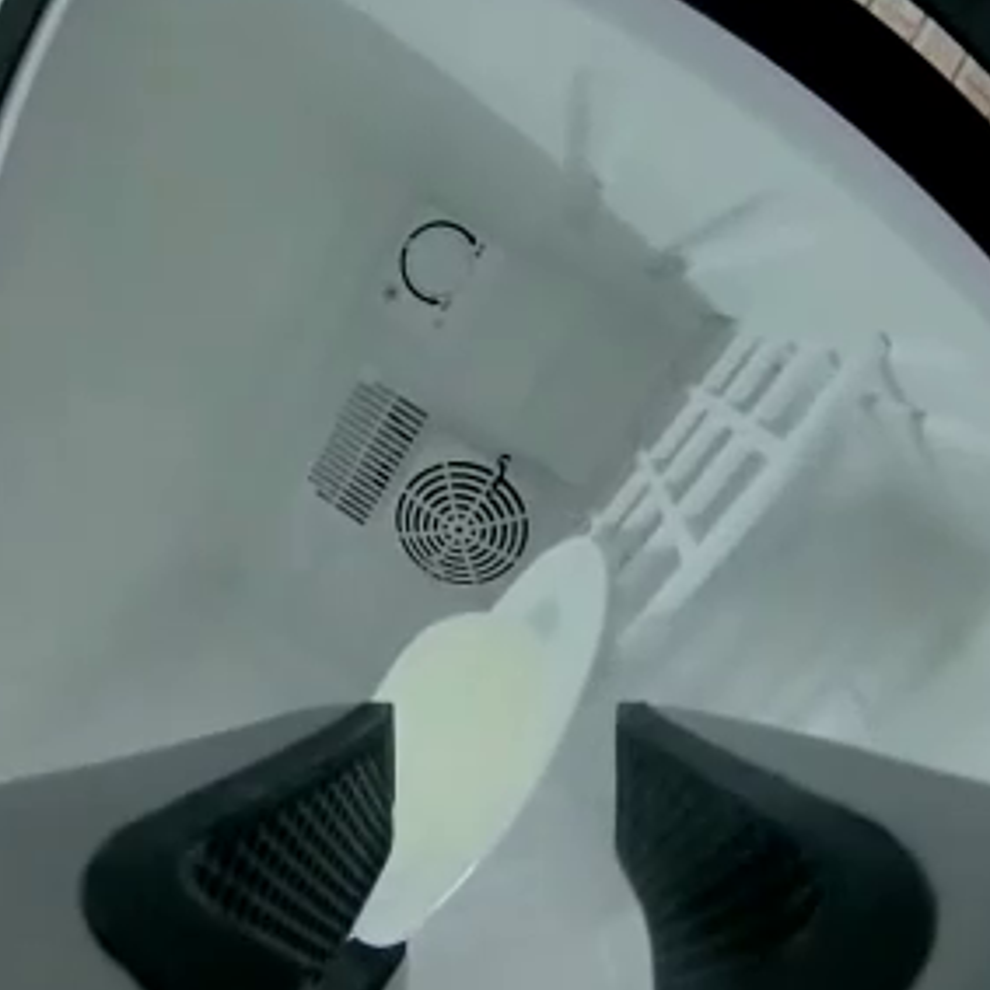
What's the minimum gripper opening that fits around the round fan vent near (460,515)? 0.077 m
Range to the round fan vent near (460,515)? 0.306 m
